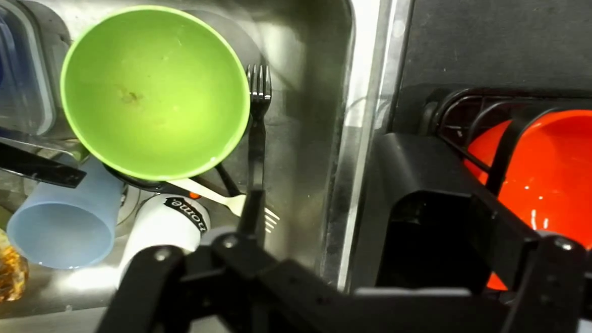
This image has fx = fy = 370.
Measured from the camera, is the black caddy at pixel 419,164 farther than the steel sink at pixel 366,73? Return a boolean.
false
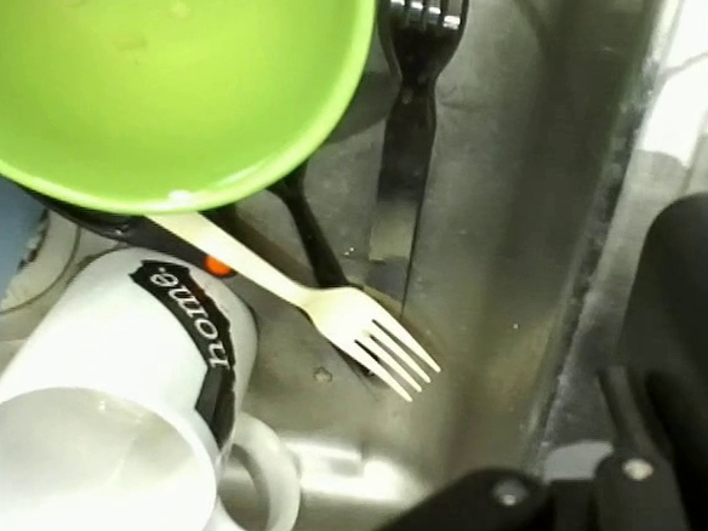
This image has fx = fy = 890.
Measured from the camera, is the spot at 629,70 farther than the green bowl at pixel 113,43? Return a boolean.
false
